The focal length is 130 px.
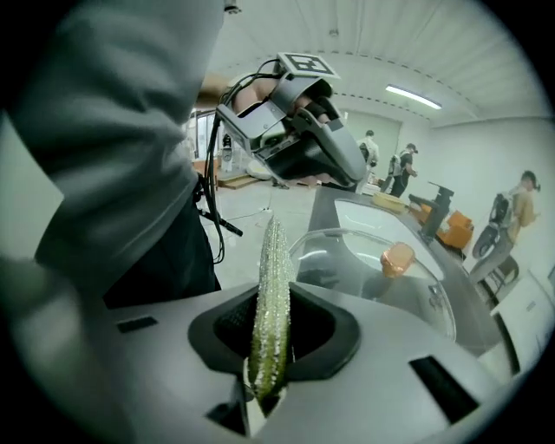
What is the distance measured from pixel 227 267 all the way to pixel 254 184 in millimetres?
2861

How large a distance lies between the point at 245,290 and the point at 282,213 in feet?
7.211

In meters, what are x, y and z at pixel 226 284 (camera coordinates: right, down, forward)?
(-0.451, 0.580, 1.035)

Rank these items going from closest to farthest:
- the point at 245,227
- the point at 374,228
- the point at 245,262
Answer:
the point at 374,228 → the point at 245,262 → the point at 245,227

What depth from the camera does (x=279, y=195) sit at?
3.038 meters

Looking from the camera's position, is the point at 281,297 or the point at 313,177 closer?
the point at 281,297

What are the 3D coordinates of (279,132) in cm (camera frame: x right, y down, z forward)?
(0.2, -10.1, 13.6)

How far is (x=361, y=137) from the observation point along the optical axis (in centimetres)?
329.1

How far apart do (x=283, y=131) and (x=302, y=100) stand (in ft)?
0.157

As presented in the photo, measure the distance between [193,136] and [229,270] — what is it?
22.590ft

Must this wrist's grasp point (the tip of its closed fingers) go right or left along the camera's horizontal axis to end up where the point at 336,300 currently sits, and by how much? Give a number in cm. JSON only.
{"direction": "right", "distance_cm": 4.2}

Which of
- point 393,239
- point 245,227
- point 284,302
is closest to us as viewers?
point 284,302

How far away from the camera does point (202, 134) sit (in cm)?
515.0

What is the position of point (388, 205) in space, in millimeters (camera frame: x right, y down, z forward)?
(535, -64, 515)

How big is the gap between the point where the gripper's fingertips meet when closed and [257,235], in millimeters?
1596

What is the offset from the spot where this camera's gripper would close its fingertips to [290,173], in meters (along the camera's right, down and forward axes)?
(0.023, -0.114, 0.062)

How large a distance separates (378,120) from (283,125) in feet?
16.314

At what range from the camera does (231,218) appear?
1.971 m

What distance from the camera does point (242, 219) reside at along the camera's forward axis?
1.963m

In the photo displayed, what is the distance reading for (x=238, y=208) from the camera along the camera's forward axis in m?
2.272

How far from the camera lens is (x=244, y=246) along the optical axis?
1.470 metres

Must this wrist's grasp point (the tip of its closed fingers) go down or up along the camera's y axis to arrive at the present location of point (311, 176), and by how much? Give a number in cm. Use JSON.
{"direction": "up", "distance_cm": 11.2}

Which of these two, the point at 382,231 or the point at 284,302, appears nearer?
the point at 284,302

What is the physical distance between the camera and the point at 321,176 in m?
0.176

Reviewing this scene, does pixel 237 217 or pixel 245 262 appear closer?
pixel 245 262

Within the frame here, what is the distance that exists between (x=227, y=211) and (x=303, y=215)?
4.321ft

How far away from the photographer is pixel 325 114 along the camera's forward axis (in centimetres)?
12.5
